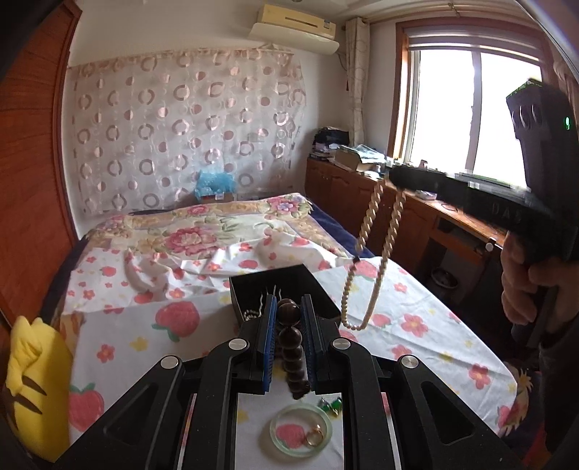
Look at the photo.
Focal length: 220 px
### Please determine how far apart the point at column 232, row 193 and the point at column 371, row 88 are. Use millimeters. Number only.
1742

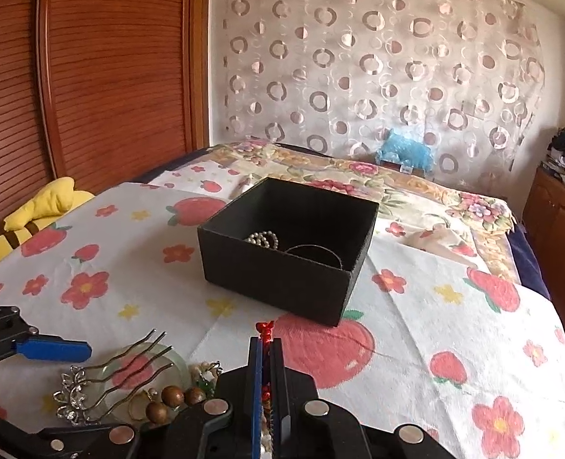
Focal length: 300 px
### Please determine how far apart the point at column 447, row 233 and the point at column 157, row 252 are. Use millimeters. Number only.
775

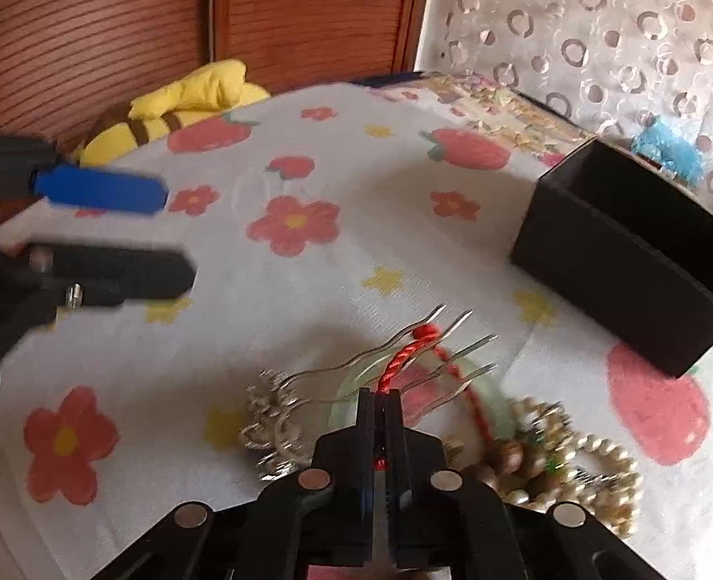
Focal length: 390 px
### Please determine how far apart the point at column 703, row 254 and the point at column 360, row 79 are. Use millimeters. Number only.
1078

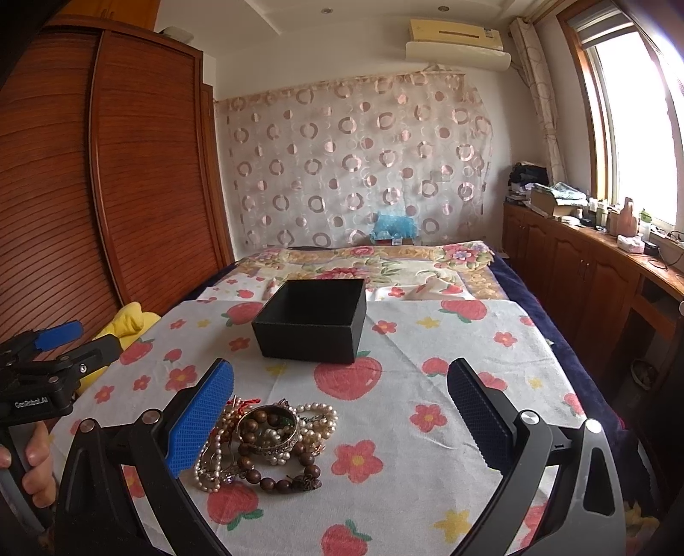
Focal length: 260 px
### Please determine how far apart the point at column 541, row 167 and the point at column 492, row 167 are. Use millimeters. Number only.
446

